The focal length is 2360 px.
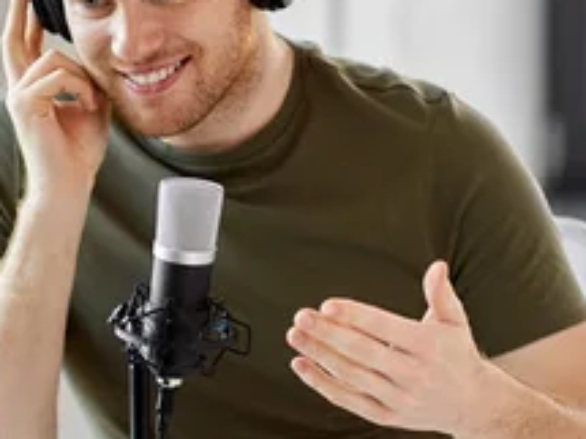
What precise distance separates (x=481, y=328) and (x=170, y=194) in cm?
47

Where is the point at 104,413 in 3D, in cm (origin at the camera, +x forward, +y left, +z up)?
(220, 18, -18)

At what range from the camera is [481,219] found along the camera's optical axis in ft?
7.16

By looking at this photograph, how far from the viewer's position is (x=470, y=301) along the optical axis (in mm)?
2157

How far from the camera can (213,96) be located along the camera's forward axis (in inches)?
84.8

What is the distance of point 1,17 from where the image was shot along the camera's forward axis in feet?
13.5

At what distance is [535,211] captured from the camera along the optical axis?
7.20ft

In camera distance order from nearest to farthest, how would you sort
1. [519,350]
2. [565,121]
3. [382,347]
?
[382,347] < [519,350] < [565,121]

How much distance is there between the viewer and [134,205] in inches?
87.5

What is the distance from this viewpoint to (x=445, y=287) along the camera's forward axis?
68.5 inches

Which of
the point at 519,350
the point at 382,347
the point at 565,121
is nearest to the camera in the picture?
the point at 382,347

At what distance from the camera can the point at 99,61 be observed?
2.15 metres

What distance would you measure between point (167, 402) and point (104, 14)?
408mm

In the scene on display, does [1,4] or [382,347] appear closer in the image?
[382,347]

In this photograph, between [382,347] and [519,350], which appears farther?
[519,350]

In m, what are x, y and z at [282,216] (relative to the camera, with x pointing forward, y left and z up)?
(2.20, 0.01, 0.00)

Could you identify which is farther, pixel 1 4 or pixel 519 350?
pixel 1 4

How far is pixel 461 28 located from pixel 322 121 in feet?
5.90

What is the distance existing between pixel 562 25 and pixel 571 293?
1.94m

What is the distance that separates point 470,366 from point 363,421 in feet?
1.37

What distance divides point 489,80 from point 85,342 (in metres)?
1.92

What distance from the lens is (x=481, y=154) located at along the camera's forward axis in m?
2.22

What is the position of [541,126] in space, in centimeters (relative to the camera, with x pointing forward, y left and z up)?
(406, -42, 16)
